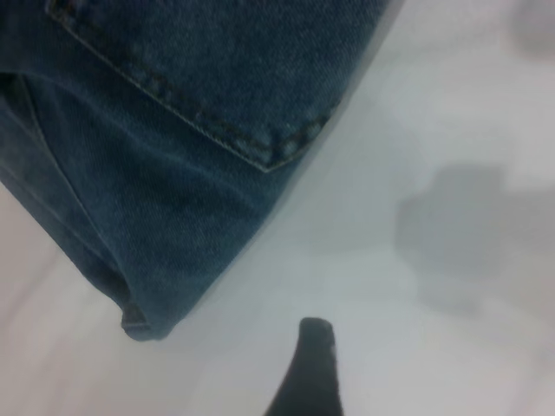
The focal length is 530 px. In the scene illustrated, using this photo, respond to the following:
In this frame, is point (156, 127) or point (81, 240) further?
point (81, 240)

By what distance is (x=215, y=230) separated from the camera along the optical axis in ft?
0.687

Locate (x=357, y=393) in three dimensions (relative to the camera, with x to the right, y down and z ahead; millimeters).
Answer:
(36, 77, 227)

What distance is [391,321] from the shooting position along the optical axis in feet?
0.705

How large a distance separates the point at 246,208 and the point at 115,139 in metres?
0.059

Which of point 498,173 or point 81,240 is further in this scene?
point 81,240

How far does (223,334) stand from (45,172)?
0.113m

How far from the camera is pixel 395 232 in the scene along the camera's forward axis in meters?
0.205

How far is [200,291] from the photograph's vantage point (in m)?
0.234

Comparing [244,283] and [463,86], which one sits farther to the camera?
[244,283]

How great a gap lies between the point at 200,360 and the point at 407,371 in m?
0.098

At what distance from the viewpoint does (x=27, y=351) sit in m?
0.299

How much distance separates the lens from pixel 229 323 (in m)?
0.243

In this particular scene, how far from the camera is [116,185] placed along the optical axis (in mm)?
215

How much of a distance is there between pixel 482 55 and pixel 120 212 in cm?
14.8

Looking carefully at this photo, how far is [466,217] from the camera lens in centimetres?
19.1

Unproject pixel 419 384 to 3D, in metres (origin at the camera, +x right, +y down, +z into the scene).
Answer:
(0.059, 0.069, 0.215)

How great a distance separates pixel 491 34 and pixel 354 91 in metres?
0.049

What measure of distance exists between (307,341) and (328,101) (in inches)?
3.91

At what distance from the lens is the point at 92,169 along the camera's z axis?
217 mm

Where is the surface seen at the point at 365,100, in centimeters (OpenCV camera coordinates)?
(3.4, -4.2, 19.7)
